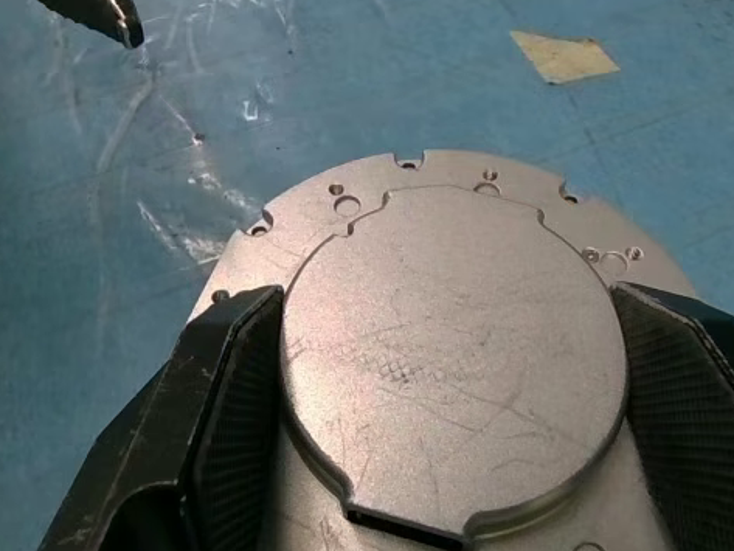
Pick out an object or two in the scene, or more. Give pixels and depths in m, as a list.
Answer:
- lid (449, 339): 0.092 m

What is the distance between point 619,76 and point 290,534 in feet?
0.549

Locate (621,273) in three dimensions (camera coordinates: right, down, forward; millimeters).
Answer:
(45, 0, 106)

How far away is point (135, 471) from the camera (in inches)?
2.43

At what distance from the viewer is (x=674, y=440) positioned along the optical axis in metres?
0.079

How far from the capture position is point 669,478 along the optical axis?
0.264 feet

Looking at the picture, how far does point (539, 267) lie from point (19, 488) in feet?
0.376

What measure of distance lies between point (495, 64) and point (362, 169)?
0.095m

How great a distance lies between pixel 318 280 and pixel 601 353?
0.045 m

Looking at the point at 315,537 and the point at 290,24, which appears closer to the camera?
the point at 315,537

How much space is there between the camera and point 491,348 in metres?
0.091

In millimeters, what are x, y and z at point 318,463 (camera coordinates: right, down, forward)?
(-6, 25, 85)

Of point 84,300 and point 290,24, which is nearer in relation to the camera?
point 84,300

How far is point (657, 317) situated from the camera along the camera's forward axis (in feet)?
0.280

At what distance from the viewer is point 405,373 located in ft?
0.293

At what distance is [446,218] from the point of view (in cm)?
10.6

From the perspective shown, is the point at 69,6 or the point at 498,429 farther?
the point at 69,6

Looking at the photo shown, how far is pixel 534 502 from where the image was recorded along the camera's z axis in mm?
79
